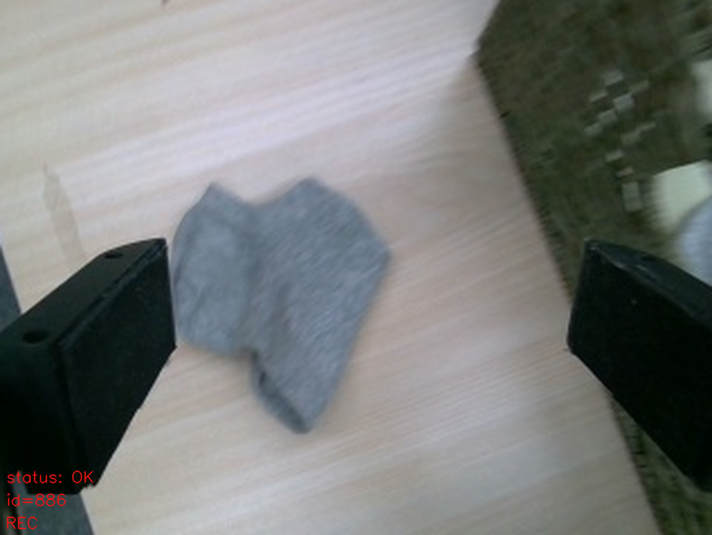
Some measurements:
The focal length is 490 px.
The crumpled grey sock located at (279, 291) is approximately 9.2 cm in width.
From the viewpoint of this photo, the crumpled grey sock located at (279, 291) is 21.1 cm away.
